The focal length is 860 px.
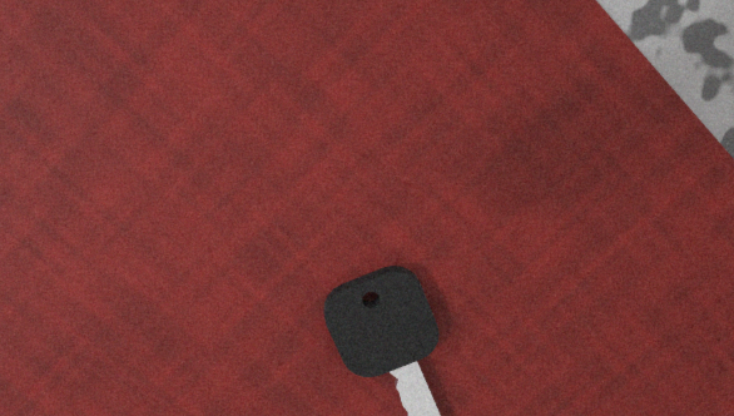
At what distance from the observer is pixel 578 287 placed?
0.200 metres

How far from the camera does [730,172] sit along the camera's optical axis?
7.65 inches

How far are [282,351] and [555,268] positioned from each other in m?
0.066

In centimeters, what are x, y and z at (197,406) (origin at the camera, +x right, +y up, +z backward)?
(-4.0, -4.7, -20.1)

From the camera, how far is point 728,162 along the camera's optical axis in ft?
0.635

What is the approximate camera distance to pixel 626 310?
20.3 cm

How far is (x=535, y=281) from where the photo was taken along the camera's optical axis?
7.81 inches

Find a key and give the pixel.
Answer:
[388,337]

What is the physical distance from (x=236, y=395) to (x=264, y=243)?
0.127ft

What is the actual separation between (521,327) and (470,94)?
0.057 metres

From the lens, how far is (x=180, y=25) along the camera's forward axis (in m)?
0.173

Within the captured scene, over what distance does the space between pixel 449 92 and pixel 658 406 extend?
0.095 metres

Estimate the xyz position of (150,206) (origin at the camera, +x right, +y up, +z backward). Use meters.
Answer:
(-0.047, 0.000, -0.185)

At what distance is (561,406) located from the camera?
0.209 metres

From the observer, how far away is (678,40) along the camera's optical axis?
0.185 m
